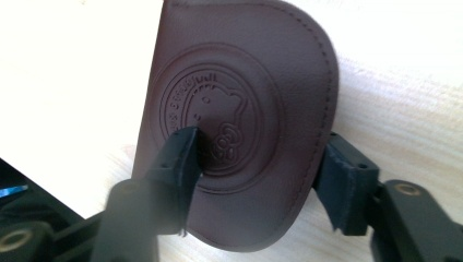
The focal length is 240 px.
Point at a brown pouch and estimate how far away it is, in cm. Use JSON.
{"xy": [244, 78], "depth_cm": 9.3}
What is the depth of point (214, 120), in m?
0.10
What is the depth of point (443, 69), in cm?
9.2
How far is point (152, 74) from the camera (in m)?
0.10
